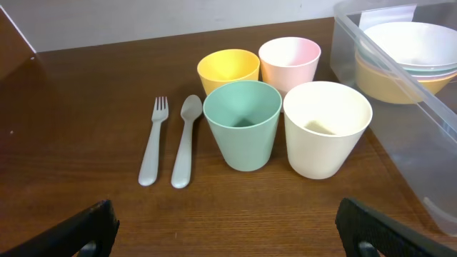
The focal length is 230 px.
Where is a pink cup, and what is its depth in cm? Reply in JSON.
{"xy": [289, 54], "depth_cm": 32.3}
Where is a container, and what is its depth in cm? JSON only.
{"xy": [413, 126], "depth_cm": 21.1}
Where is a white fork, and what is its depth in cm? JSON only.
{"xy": [150, 165], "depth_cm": 29.0}
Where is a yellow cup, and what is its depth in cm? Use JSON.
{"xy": [230, 65], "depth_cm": 32.0}
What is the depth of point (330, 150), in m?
0.202
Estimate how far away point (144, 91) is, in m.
0.423
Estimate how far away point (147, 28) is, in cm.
57.9
